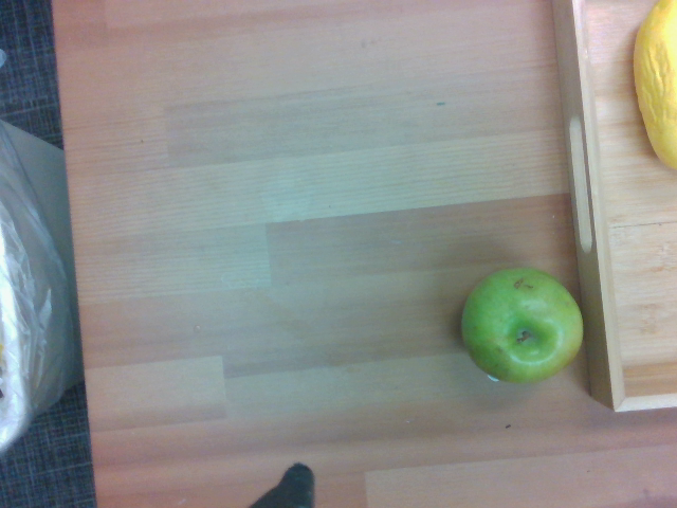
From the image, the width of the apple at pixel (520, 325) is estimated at 6.9 centimeters.
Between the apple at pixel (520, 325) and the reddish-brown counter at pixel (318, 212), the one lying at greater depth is the reddish-brown counter.
